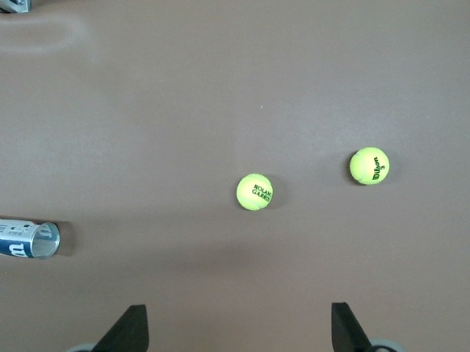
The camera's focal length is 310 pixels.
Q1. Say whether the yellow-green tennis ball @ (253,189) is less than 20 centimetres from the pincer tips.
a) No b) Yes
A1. a

